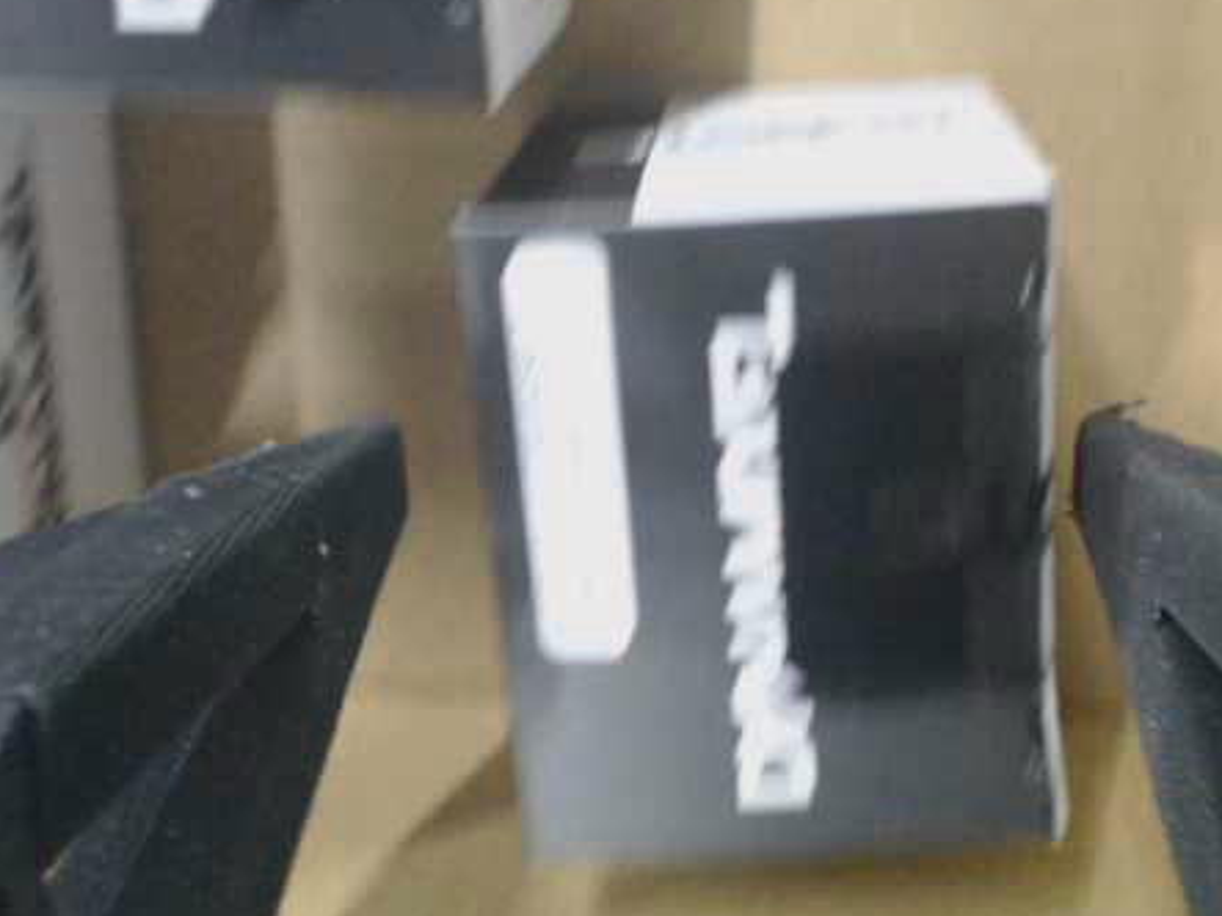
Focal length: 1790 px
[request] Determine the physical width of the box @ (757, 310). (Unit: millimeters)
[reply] 46 millimeters
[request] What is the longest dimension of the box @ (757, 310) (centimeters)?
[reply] 7.7 centimeters
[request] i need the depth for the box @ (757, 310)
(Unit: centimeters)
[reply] 14.2 centimeters
